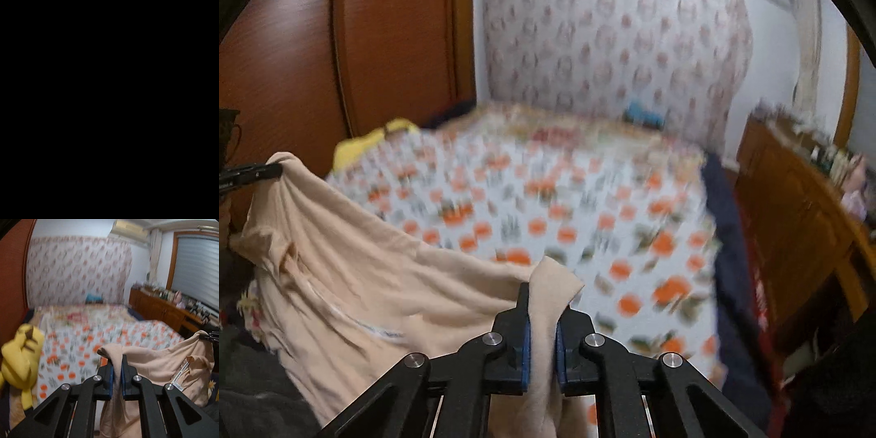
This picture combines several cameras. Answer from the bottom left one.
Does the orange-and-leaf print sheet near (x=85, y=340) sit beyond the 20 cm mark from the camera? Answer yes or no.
Yes

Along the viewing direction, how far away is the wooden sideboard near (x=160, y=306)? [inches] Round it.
Approx. 62 in

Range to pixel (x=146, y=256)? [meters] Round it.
Approx. 1.99 m

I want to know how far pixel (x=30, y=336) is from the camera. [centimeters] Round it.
Approx. 46 cm

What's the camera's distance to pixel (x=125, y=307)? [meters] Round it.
Approx. 1.66 m

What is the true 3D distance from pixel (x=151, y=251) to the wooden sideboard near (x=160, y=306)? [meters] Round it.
Approx. 1.39 m

